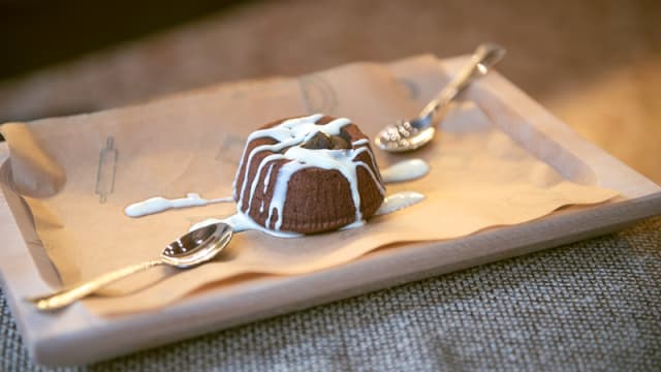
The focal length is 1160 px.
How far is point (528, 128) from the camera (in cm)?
76.1
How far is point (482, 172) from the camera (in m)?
0.732
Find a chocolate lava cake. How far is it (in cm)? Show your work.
Pixel: (308, 176)
Edges: (234, 178), (379, 173)
Apparent size = sqrt((379 - 234)^2 + (178 - 173)^2) = 145 px
Physical size ≈ 8.2 cm
Depth = focal length * physical size / apparent size = 1160 * 8.2 / 145 = 65.6 cm
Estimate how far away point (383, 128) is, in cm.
77.8
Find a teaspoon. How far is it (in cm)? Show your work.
Pixel: (170, 255)
Edges: (36, 307), (230, 233)
Apparent size = sqrt((230 - 36)^2 + (307 - 233)^2) = 208 px
Physical size ≈ 11.2 cm
Depth = focal length * physical size / apparent size = 1160 * 11.2 / 208 = 62.5 cm
